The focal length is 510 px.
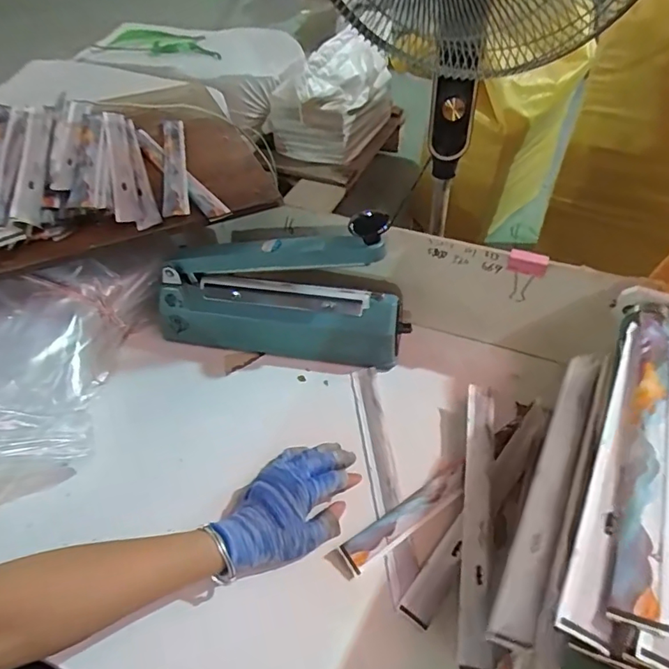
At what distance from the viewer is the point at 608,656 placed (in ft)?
0.955

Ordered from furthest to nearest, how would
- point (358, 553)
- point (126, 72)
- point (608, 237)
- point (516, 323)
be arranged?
point (126, 72) > point (608, 237) > point (516, 323) > point (358, 553)

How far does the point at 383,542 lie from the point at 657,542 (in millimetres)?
237

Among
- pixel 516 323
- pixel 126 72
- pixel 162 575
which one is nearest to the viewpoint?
pixel 162 575

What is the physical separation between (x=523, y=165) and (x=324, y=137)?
0.623 m

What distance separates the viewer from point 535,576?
1.232 feet

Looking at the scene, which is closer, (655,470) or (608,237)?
(655,470)

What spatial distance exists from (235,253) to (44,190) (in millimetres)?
245

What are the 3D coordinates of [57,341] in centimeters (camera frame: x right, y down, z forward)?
(-32.2, 0.9, 58.6)

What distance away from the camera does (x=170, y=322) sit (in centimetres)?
66.8

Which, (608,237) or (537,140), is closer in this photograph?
(608,237)

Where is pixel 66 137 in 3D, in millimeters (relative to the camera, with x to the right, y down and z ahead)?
(-371, -272, 698)

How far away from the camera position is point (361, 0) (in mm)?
775

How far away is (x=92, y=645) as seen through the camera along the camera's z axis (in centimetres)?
44.9

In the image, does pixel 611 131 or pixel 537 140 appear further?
pixel 537 140

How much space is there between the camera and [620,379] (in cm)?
42.0

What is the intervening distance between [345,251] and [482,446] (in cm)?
25.5

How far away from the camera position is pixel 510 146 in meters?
1.340

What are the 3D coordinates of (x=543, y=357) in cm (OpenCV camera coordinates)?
(26.4, 2.9, 63.7)

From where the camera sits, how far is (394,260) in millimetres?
622

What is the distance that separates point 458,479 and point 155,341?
433 millimetres

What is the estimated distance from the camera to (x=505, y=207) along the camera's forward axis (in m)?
1.612

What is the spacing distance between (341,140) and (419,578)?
140.7 centimetres
